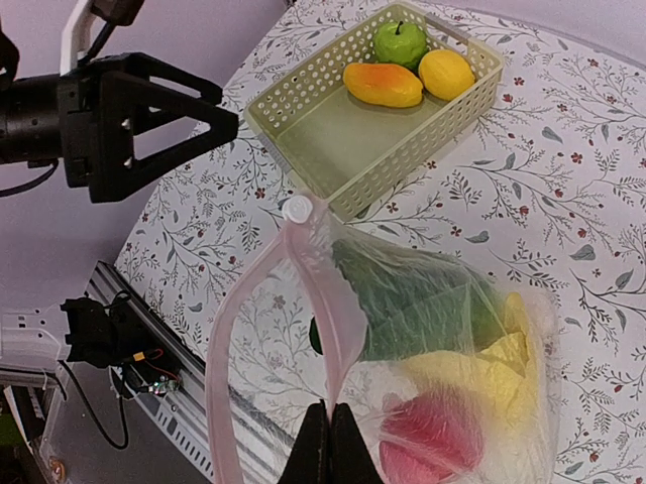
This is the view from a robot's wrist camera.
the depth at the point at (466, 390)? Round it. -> 22 cm.
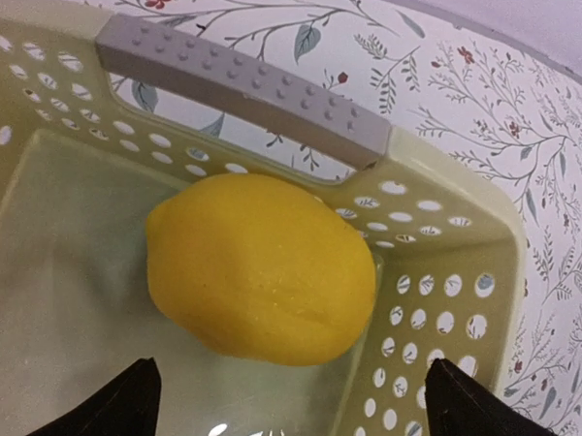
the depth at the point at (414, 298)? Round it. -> 13 cm.
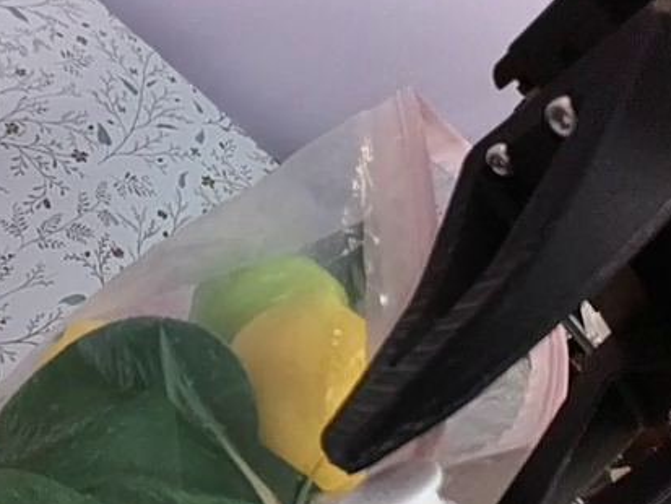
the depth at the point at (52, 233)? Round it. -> 44 cm.
